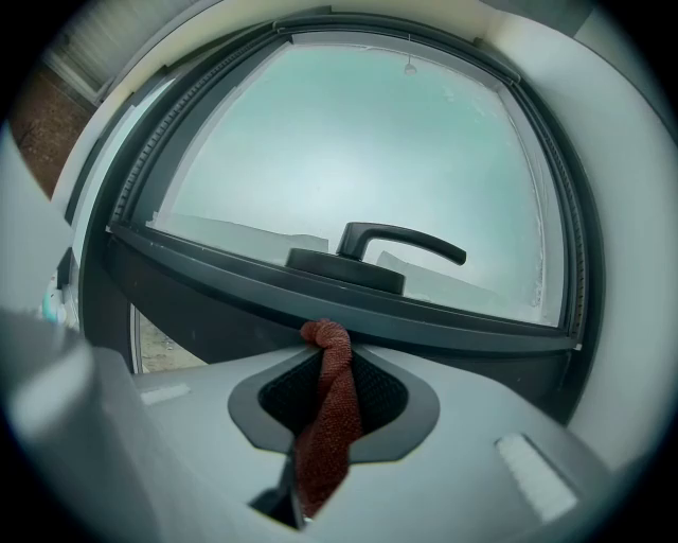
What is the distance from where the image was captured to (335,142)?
205 mm

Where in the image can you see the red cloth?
[327,416]

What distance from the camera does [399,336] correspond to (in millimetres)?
98

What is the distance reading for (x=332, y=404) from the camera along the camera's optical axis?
0.083m

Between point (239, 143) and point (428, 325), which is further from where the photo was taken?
point (239, 143)

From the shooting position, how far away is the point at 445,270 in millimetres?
183

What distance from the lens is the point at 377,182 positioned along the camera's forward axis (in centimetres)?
19.6

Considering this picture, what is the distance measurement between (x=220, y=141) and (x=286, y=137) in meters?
0.145

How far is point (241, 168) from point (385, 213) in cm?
23.1

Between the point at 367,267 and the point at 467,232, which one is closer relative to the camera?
the point at 367,267

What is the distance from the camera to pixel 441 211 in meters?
0.190

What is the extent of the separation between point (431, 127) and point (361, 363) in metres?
0.359

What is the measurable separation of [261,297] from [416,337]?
0.110 metres

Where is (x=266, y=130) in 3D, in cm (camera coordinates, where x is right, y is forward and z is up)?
(-12.4, 21.4, 23.4)

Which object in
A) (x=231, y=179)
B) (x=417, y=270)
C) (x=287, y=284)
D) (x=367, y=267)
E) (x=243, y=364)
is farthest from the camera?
(x=231, y=179)

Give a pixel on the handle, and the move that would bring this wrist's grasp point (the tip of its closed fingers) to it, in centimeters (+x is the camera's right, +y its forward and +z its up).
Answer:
(406, 234), offset (7.3, 4.0, 8.3)

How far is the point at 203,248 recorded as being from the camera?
13.0 cm

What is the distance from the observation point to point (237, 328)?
0.116 metres

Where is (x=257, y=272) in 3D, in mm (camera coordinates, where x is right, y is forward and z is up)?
(-66, 124, -5)
